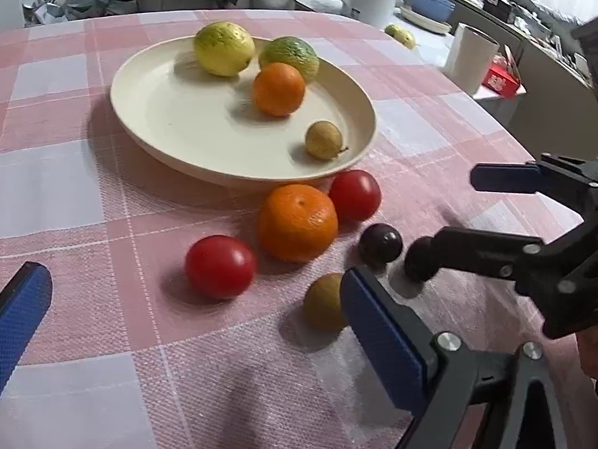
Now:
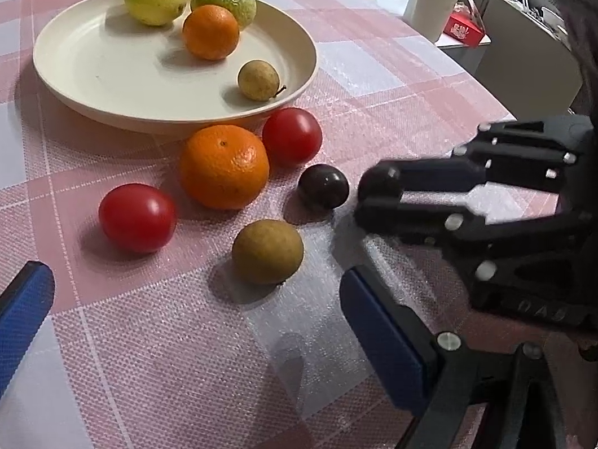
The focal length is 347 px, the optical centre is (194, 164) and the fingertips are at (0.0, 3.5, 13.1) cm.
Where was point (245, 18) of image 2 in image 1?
[309, 76]
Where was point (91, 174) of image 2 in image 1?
[169, 220]
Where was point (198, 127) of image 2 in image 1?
[276, 185]
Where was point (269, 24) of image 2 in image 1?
[330, 82]
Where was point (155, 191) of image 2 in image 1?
[240, 243]
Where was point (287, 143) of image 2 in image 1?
[351, 203]
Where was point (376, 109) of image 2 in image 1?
[424, 169]
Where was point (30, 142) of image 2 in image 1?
[106, 183]
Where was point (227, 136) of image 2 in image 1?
[304, 196]
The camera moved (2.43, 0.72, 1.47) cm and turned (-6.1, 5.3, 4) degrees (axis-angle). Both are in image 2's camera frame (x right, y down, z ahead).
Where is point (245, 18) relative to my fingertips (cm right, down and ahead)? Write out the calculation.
In image 1: (309, 76)
Lens distortion: too large to triangulate
Depth by eye: about 25.1 cm
Right of the camera: about 4.0 cm
Down from the camera: about -11.3 cm
From the fingertips = (right, down, depth) - fingertips = (4.0, -11.3, 25.1) - (0.0, 3.5, 13.1) = (4.0, -14.8, 12.0) cm
Would the fingertips close on that exact spot? no
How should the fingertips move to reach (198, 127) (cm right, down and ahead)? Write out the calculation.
In image 1: (276, 185)
Lens distortion: small
Corrected for the turn = (276, 185) rotated by (6.1, -5.3, -4) degrees = (243, 143)
Disparity in x = 243 - 198 = 45 px
Pixels from centre = 243 - 194 = 49 px
Depth = (focal length * move right - pixels from centre * move ahead) / disparity = (347 * 2.43 - 49 * 1.47) / 45 = (843.21 - 72.03) / 45 = 771.18 / 45 = 17.1 cm
Right of the camera = (x - centre x) * depth / focal length = (198 - 194) * 17.1 / 347 = 0.2 cm
Down from the camera = (y - centre y) * depth / focal length = (127 - 164) * 17.1 / 347 = -1.8 cm
From the fingertips = (right, down, depth) - fingertips = (0.2, -1.8, 17.1) - (0.0, 3.5, 13.1) = (0.2, -5.3, 4.0) cm
Would the fingertips close on that exact spot? no
